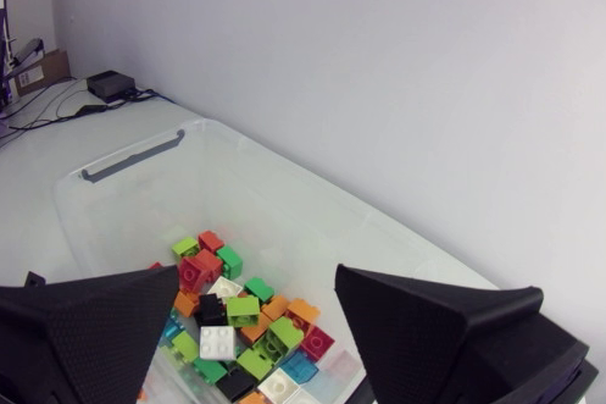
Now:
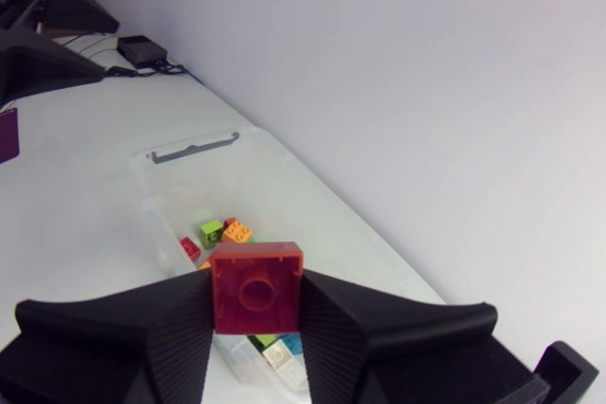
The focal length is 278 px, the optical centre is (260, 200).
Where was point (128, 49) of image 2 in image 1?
[96, 86]
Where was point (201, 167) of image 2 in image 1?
[150, 178]
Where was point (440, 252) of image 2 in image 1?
[465, 218]
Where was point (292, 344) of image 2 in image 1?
[295, 372]
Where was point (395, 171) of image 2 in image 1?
[391, 138]
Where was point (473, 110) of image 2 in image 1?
[457, 41]
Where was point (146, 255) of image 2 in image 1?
hidden
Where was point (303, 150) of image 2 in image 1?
[286, 143]
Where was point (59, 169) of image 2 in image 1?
[34, 215]
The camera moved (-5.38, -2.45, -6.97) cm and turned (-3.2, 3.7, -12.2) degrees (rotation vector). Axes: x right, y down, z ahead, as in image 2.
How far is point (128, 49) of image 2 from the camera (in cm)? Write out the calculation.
Same point in image 1: (96, 86)
Lens distortion: too large to triangulate
Estimated depth ~ 79.2 cm
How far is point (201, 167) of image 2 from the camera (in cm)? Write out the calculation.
Same point in image 1: (150, 178)
Lens distortion: too large to triangulate
Estimated depth ~ 34.1 cm
